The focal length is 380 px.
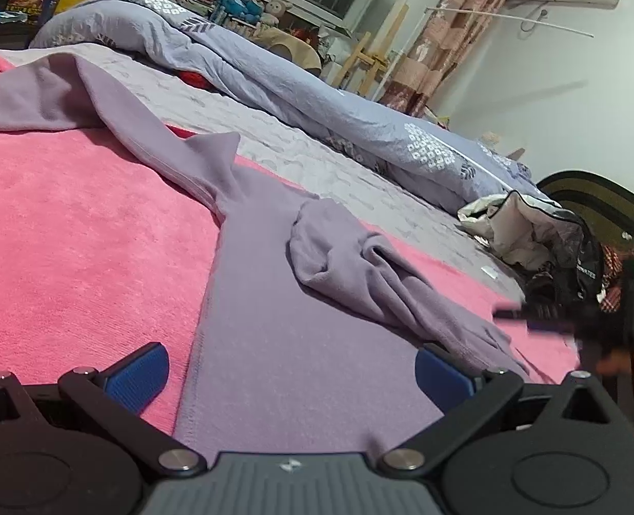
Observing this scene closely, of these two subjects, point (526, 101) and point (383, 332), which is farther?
point (526, 101)

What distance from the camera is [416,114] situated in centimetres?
218.3

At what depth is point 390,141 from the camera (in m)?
1.038

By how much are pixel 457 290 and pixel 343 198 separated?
0.746 feet

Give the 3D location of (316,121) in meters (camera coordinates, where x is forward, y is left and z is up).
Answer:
(0.981, -0.001, 0.361)

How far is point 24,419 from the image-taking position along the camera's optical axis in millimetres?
61

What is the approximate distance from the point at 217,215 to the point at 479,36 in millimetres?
2598

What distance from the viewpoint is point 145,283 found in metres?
0.176

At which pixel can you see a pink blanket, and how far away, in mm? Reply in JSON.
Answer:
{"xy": [36, 242], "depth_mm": 150}

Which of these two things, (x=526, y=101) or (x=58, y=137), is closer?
(x=58, y=137)

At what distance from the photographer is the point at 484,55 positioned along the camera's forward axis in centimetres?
232.8

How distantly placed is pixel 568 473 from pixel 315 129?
101.6cm

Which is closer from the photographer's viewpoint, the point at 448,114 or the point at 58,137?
the point at 58,137

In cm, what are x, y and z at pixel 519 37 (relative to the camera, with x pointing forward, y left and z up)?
(203.9, -140.1, 149.0)

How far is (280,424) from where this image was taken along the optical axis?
140mm

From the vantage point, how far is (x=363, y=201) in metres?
0.682

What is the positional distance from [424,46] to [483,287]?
1.999 meters

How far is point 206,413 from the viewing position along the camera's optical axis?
125 millimetres
